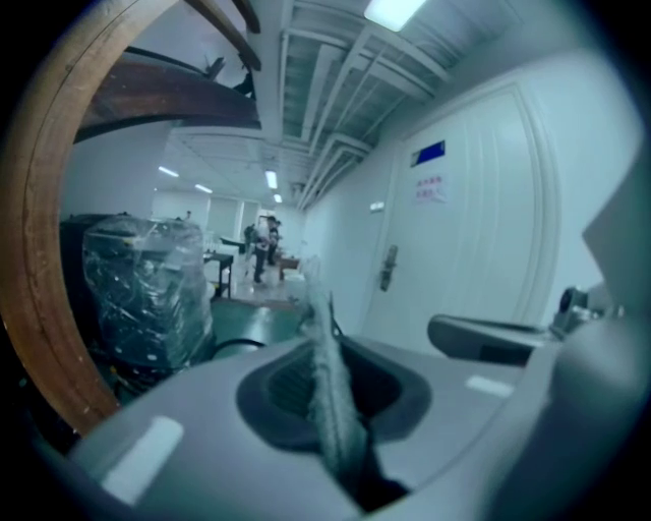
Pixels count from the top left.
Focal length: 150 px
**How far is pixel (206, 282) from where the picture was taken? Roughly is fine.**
I'd say 1.01 m.

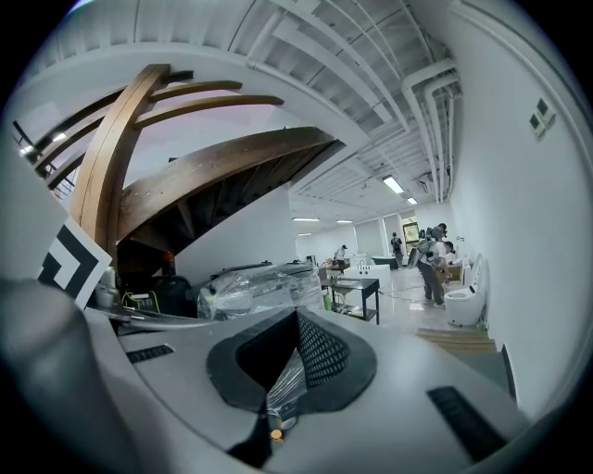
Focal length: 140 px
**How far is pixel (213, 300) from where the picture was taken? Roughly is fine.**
I'd say 0.51 m.

